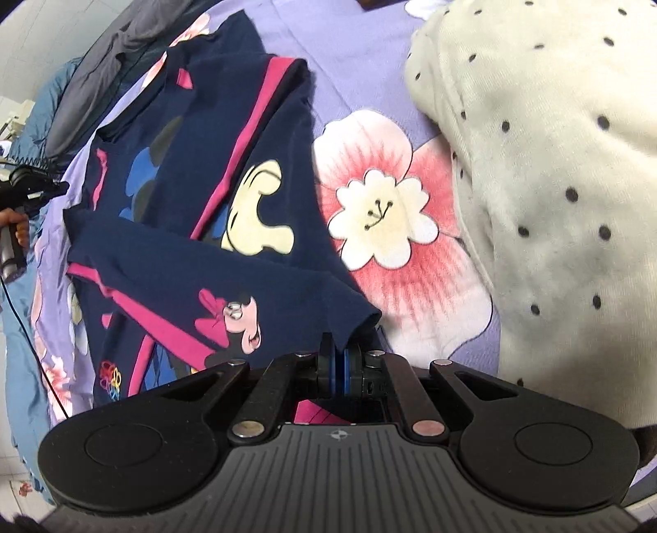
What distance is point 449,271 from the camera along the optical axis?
15.2 cm

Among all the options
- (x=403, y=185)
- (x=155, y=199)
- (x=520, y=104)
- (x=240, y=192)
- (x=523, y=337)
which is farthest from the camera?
(x=155, y=199)

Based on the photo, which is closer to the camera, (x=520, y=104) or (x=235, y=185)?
(x=520, y=104)

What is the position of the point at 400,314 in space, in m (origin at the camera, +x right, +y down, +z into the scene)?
(0.034, 0.026, 0.159)

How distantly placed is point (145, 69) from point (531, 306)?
3.285 ft

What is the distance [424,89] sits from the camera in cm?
12.5

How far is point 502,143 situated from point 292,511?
0.112 m

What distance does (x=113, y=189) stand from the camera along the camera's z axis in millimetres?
308

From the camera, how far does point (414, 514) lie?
0.034 m

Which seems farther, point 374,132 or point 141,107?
point 141,107

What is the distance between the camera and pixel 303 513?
3.5 centimetres

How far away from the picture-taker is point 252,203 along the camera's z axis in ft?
0.686

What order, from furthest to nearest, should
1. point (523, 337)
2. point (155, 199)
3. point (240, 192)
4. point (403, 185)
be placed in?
point (155, 199) > point (240, 192) > point (403, 185) > point (523, 337)

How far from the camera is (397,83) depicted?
181 millimetres

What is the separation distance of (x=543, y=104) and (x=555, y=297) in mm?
62

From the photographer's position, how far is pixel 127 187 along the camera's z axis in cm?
29.3

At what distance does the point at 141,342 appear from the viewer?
23.9 centimetres

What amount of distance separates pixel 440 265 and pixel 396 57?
0.155 metres

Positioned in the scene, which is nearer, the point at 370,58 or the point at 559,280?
the point at 559,280

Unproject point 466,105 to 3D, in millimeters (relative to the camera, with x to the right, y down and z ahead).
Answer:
(48, -59, 95)

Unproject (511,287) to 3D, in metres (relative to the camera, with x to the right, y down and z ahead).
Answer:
(0.064, 0.008, 0.098)

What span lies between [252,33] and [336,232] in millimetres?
253

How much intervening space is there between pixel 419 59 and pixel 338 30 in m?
0.132
